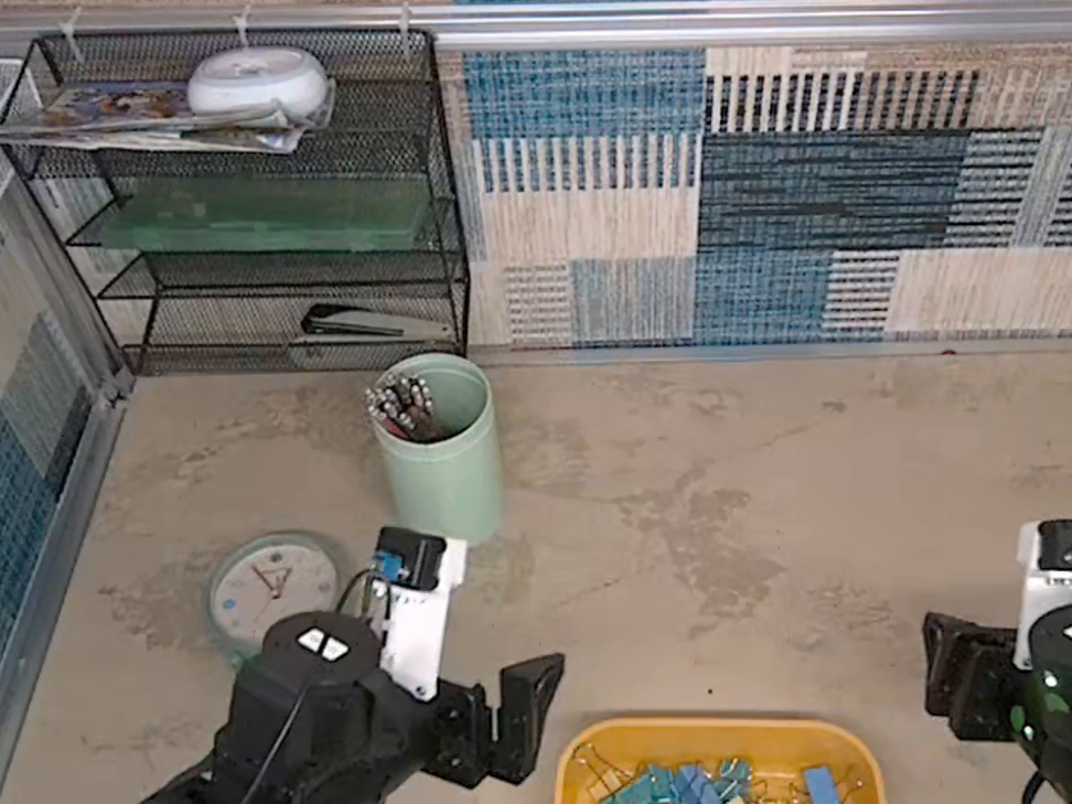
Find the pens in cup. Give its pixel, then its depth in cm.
(402, 405), 95.5 cm
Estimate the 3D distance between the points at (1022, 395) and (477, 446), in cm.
58.8
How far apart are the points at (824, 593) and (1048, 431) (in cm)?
31.1
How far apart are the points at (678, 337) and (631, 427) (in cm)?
14.1
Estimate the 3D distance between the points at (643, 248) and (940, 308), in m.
0.330
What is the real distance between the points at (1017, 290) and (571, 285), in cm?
47.2
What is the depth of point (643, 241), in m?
1.162
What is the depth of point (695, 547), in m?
1.078
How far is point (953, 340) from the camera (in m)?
1.268
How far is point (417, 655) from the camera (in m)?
0.646
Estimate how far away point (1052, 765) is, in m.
0.646
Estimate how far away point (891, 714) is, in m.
0.972
